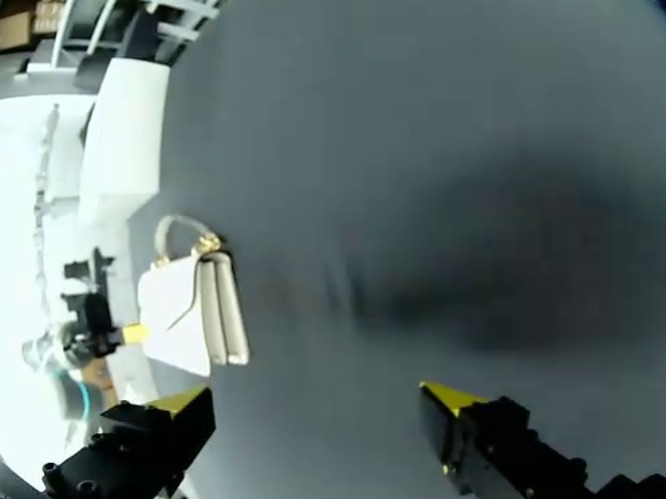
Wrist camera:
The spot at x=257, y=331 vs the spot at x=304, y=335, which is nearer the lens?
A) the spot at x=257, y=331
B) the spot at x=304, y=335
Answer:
B)
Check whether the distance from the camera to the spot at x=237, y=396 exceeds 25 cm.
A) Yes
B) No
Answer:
A)
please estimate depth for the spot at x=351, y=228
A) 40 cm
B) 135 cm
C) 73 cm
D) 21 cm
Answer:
D)
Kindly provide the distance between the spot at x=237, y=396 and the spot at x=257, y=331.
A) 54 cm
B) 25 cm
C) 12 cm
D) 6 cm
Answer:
C)
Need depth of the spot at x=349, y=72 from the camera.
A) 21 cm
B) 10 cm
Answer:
A)
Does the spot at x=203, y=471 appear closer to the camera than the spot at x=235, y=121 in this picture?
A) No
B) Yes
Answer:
A)
